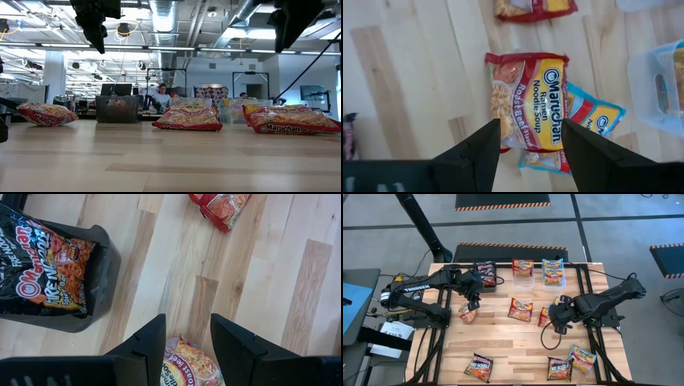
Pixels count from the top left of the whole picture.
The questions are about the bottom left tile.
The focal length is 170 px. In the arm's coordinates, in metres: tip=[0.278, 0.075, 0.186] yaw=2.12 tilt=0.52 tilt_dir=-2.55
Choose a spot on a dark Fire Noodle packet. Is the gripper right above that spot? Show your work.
Dark Fire Noodle packet: at (45, 263)
Spot straight below the gripper: (180, 321)
Gap right in the image ≈ -0.173 m
Gap up in the image ≈ 0.073 m
Image right, in the arm's axes = (cos(yaw), sin(yaw)) = (cos(2.12), sin(2.12)) = (-0.522, 0.853)
Image up, in the arm's axes = (-sin(yaw), cos(yaw)) = (-0.853, -0.522)
Move = gap right · image right + gap up · image up = -0.173 · (-0.522, 0.853) + 0.073 · (-0.853, -0.522) = (0.028, -0.186) m
Goal = tip + move = (0.278, 0.075) + (0.028, -0.186) = (0.306, -0.111) m
Distance to move = √(0.028² + (-0.186)²) = 0.188 m
Lined up (within 0.02 m)? 0.188 ≥ 0.02, so no
